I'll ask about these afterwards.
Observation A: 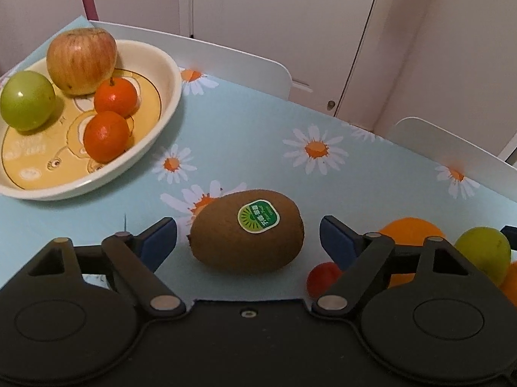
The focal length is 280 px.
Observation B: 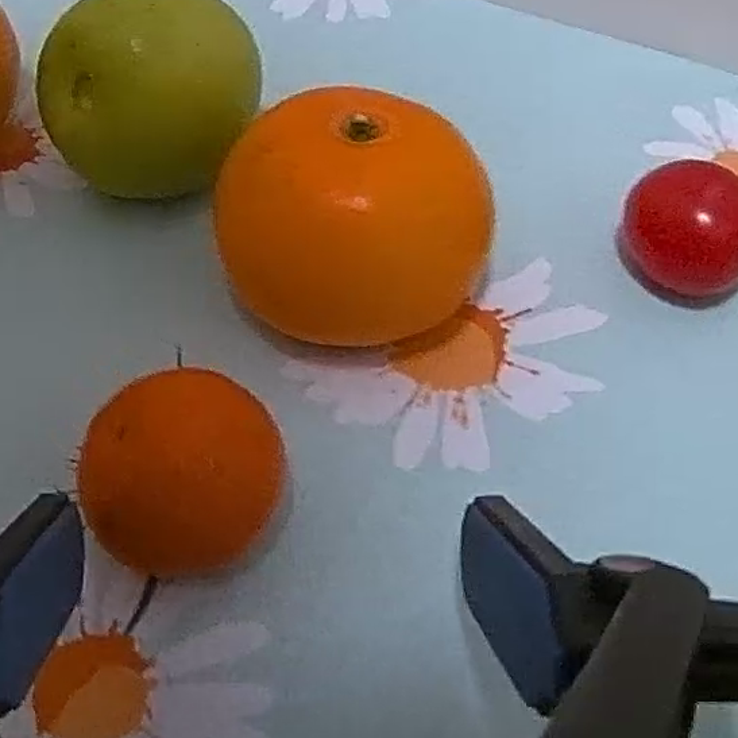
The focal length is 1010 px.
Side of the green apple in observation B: left.
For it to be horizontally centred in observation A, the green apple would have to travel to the right.
